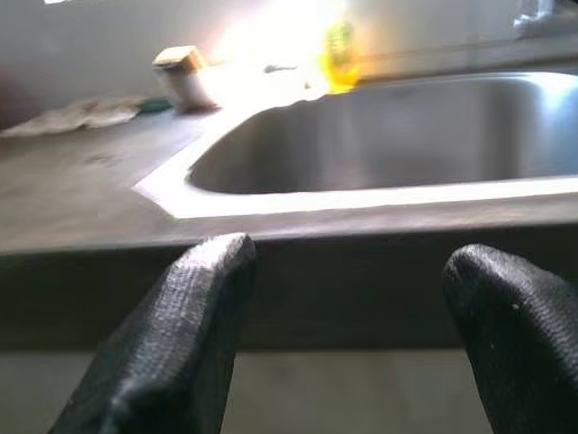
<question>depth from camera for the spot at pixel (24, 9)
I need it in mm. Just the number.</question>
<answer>837</answer>
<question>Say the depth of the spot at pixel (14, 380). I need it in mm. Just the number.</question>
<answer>379</answer>
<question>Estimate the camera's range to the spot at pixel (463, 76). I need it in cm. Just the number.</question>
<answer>65.8</answer>
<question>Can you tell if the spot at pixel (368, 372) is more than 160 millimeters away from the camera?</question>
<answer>Yes</answer>
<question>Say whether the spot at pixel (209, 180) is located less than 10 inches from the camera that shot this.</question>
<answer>No</answer>
